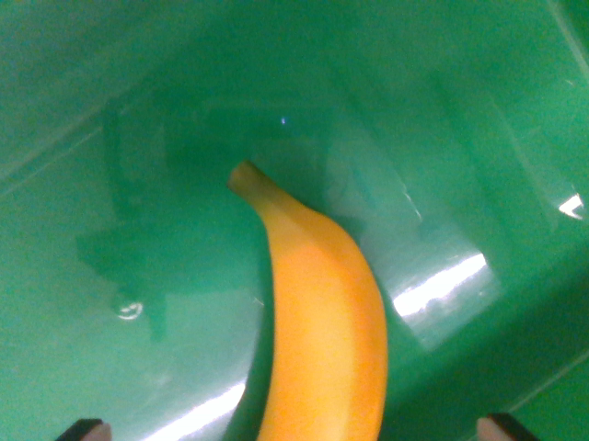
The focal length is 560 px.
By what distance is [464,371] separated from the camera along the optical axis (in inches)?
8.26

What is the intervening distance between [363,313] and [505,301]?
0.073m

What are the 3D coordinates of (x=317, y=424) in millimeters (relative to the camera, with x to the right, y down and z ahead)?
(5, 57, 163)

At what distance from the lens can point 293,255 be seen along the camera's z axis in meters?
0.161

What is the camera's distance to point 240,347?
0.194 metres

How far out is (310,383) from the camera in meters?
0.164

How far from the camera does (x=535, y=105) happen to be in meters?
0.195

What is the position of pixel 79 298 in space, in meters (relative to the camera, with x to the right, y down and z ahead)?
(-0.071, 0.023, 0.182)

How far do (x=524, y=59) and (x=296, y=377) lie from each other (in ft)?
0.423

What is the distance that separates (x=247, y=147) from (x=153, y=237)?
42mm

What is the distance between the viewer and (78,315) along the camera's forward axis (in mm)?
183

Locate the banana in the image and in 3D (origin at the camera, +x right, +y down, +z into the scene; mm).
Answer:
(322, 322), at (7, 27, 160)

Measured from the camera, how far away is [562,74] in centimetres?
19.4

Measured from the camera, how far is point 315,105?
18.3 cm

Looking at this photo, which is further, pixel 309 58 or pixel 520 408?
pixel 520 408

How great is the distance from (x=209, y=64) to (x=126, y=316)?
0.281ft

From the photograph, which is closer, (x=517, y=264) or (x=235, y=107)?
(x=235, y=107)
